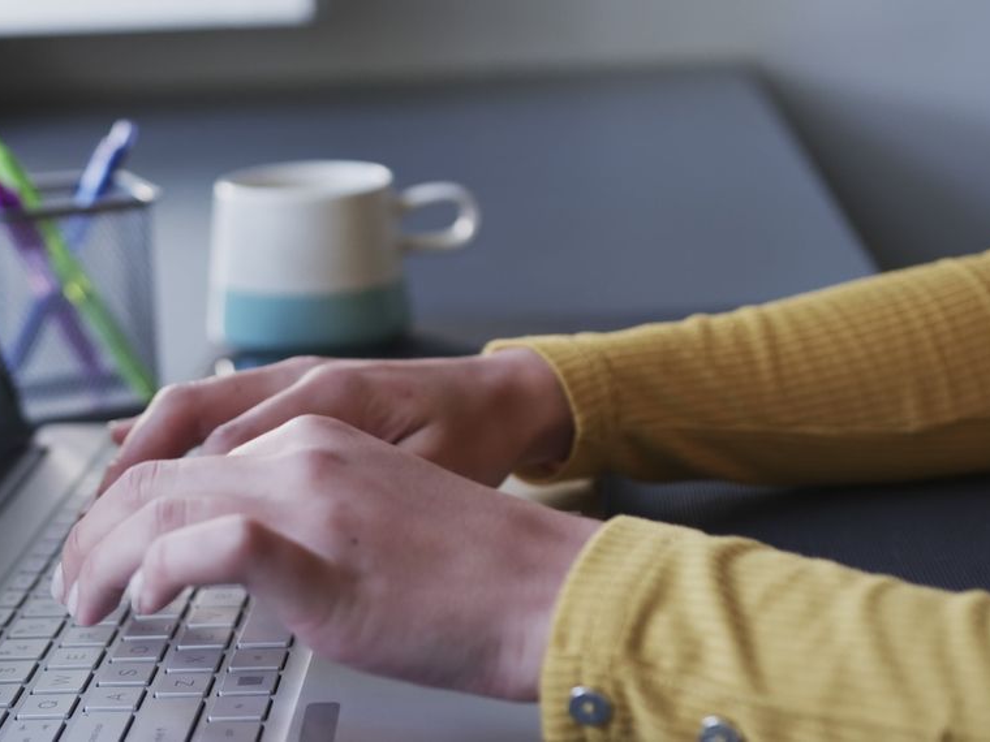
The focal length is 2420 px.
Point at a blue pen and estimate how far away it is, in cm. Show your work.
Pixel: (99, 176)
Endpoints: (67, 244), (128, 120)
Size in pixels = sqrt((128 - 67)^2 + (244 - 120)^2) = 138 px
Physical size ≈ 5.9 cm
Depth = focal length * physical size / size in pixels = 2420 * 5.9 / 138 = 103.5 cm
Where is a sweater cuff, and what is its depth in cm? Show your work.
Pixel: (580, 401)
Endpoints: (558, 335), (588, 475)
Size in pixels = sqrt((588 - 558)^2 + (475 - 335)^2) = 143 px
Physical size ≈ 5.3 cm
Depth = focal length * physical size / size in pixels = 2420 * 5.3 / 143 = 89.7 cm
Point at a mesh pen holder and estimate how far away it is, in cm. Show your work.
Pixel: (39, 301)
Endpoints: (35, 177), (106, 417)
Size in pixels = sqrt((106 - 35)^2 + (417 - 177)^2) = 250 px
Physical size ≈ 10.5 cm
Depth = focal length * physical size / size in pixels = 2420 * 10.5 / 250 = 101.6 cm
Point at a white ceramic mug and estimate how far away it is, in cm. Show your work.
Pixel: (319, 253)
Endpoints: (211, 287), (473, 202)
Size in pixels = sqrt((473 - 211)^2 + (287 - 202)^2) = 275 px
Physical size ≈ 11.9 cm
Depth = focal length * physical size / size in pixels = 2420 * 11.9 / 275 = 104.7 cm
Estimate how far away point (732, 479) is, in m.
0.904
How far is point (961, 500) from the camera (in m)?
0.880
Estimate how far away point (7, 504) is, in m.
0.906
